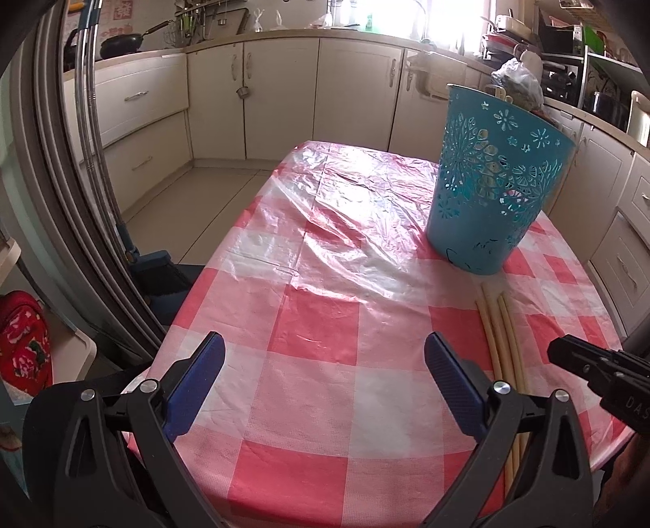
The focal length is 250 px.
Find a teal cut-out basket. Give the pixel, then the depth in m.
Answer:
[496,183], 0.150 m

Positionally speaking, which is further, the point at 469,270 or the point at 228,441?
the point at 469,270

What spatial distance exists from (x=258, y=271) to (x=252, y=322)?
47mm

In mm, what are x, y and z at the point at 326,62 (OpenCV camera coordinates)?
(12, -888, 837)

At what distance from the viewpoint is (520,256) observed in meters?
0.242

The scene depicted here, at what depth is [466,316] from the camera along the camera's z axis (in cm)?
17.4

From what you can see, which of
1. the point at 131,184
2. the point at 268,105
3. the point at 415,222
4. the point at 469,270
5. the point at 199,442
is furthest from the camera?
the point at 268,105

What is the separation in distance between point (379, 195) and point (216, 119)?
122.2 centimetres

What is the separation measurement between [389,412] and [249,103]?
131.5cm

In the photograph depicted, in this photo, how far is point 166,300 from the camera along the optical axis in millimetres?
536

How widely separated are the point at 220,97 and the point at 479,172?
1316 millimetres

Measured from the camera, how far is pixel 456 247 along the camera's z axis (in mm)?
209

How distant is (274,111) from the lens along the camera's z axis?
1.039 meters

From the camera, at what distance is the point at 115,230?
393mm

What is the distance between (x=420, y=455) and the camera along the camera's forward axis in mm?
99

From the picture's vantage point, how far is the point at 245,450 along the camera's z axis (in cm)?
9.6

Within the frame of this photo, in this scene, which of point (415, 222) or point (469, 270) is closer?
point (469, 270)

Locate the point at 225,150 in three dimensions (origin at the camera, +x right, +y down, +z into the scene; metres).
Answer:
(-0.547, -0.635, 1.220)
